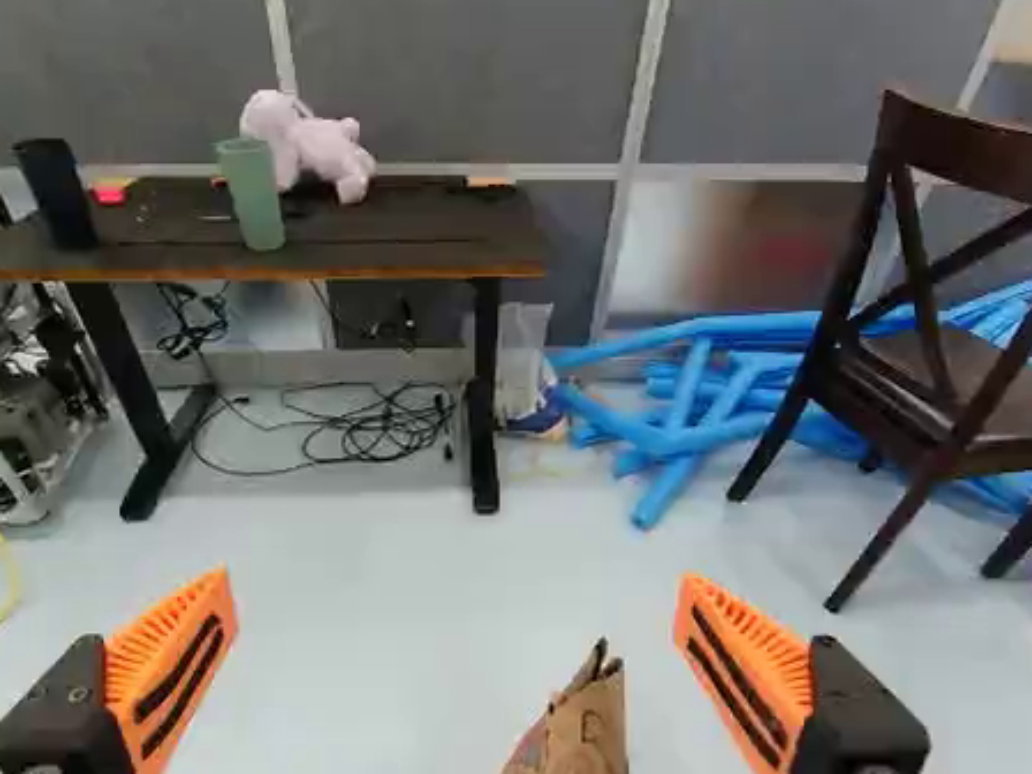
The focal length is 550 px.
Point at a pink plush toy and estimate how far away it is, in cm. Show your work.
Pixel: (309, 143)
Endpoints: (240, 125), (371, 175)
Size in the image = √((371 - 240)² + (175 - 125)²) = 140 px
True size ≈ 28.3 cm
Depth = focal length × true size / size in the image = 550 × 28.3 / 140 = 111.2 cm
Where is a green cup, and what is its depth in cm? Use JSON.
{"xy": [247, 173], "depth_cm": 90.7}
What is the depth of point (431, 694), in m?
1.035
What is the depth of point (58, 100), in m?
1.319
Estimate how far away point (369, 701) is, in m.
1.023
